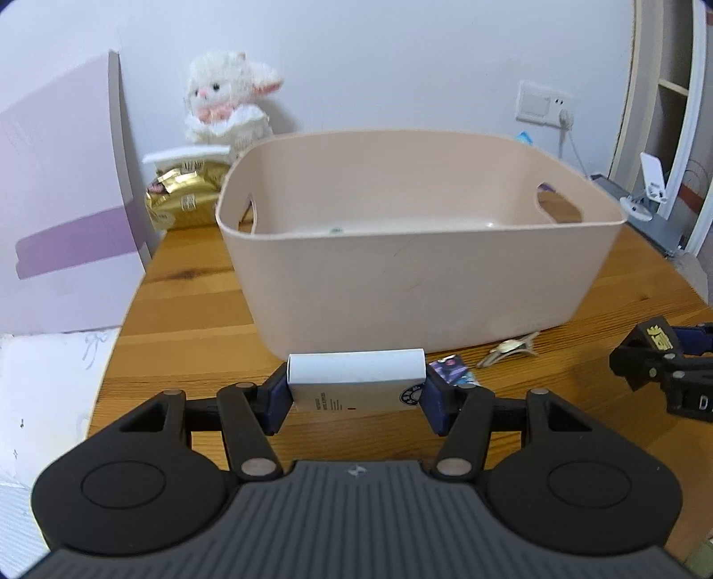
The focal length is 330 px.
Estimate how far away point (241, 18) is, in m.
0.383
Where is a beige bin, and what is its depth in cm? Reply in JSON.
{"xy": [382, 240], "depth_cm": 14.8}
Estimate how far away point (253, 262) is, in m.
0.155
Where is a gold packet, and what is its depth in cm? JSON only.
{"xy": [182, 197], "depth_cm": 36.3}
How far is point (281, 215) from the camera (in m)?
0.326
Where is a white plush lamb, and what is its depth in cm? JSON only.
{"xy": [223, 85], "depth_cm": 37.7}
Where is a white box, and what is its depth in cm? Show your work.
Pixel: (387, 378)
Edges: (288, 384), (424, 378)
Size in pixels = sqrt((424 - 288)^2 + (384 - 378)^2) = 136 px
Physical size ≈ 5.2 cm
Depth = focal length * physical size / size in pixels = 330 * 5.2 / 136 = 12.6 cm
